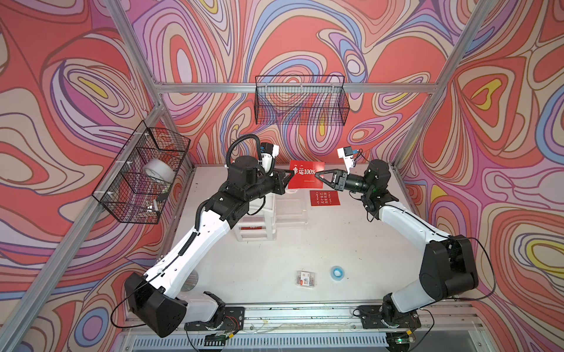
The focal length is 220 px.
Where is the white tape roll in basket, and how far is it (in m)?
(153, 167), 0.767 m
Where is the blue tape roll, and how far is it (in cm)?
(337, 272), 84.6 cm
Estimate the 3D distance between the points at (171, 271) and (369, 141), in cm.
108.5
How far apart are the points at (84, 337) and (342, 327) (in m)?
0.766
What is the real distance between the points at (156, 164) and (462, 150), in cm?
111.7
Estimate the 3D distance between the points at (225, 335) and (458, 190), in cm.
98.7
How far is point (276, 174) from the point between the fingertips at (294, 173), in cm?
11.1
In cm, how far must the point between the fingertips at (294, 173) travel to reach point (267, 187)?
13.1
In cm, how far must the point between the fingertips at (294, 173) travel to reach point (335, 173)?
13.6
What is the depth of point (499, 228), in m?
0.665
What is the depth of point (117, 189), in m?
0.677
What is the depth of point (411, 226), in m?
0.528
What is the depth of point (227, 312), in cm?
75.3
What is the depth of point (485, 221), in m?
0.706
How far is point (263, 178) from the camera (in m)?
0.597
